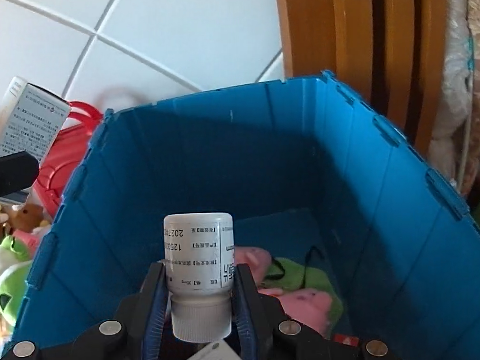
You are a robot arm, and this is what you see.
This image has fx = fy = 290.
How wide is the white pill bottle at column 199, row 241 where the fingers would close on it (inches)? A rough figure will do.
1
